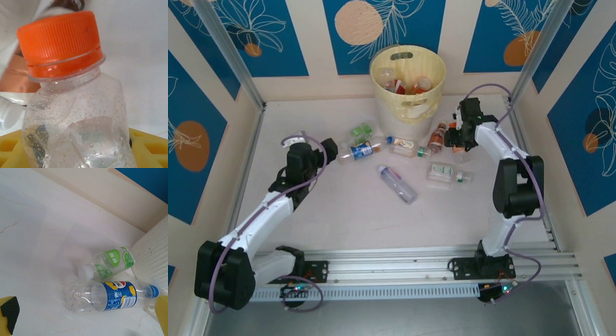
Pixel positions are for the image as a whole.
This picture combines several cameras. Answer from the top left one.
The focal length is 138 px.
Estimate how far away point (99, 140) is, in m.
0.060
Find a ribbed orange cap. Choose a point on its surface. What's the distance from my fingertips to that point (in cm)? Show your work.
Where the fingertips would meet: pixel (83, 133), depth ≈ 9.4 cm
Ribbed orange cap: pixel (60, 42), depth ≈ 6.0 cm
Ahead = object depth - fingertip depth = 6.0 - 9.4 = -3.4 cm
Right of the fingertips ≈ -1.0 cm
Down from the fingertips ≈ -5.2 cm
Distance = √(ahead² + right² + down²) = √((-3.4)² + (-1.0)² + (-5.2)²) = 6.3 cm
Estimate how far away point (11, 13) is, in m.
0.147
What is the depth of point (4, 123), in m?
0.152
